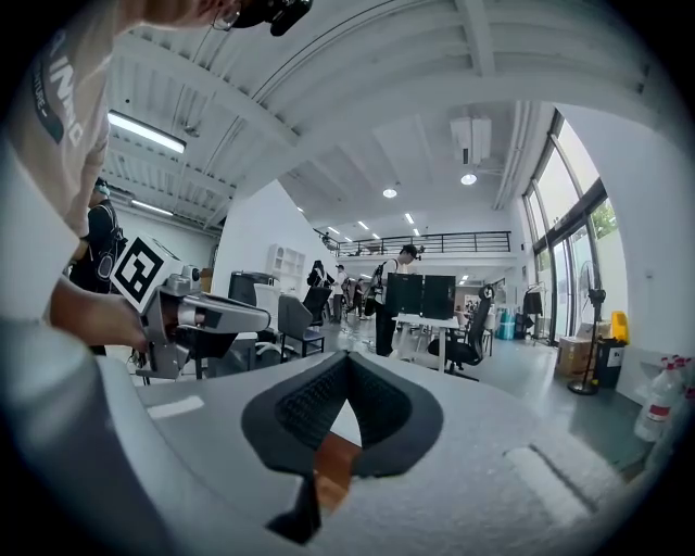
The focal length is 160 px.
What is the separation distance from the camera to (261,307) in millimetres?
1821

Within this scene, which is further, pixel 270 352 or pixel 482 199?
pixel 482 199

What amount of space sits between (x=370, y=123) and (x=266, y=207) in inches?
117.86

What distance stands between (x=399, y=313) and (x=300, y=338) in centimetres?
109.2

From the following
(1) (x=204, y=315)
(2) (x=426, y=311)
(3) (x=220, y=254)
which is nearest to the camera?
(1) (x=204, y=315)

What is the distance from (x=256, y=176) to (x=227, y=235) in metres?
1.109

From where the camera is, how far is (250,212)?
2927 millimetres

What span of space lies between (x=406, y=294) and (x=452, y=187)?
5956mm

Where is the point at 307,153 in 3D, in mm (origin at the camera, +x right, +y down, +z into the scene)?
(-440, -1283, 1515)

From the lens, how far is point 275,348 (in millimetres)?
1887

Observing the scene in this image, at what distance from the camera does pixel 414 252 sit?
2.012 metres

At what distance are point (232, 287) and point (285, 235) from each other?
81.82 inches

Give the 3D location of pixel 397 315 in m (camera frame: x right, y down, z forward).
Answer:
(0.560, 0.491, 1.779)

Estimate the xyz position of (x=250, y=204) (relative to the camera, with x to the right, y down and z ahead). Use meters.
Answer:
(-1.989, -1.368, 2.883)

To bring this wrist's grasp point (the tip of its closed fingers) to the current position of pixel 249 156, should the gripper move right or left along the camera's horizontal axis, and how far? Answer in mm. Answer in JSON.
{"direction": "left", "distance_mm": 1383}

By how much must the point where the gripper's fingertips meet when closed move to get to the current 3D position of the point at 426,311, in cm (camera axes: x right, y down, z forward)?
(85.7, 37.4, 156.3)

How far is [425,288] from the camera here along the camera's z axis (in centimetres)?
171.7

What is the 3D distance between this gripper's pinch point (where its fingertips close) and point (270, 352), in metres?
2.231

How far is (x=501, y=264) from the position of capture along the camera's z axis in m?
4.349

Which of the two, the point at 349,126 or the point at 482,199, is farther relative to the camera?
the point at 482,199

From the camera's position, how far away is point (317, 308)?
236.2 centimetres

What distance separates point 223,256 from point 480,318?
361.4cm

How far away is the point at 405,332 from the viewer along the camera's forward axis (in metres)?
1.404

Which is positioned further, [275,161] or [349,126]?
[275,161]

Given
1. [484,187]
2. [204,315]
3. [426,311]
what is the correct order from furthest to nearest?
[484,187]
[426,311]
[204,315]

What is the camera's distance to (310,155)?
1.523 metres

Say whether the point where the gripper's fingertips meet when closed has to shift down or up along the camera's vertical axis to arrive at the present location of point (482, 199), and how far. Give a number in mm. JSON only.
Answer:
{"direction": "up", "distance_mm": 2766}
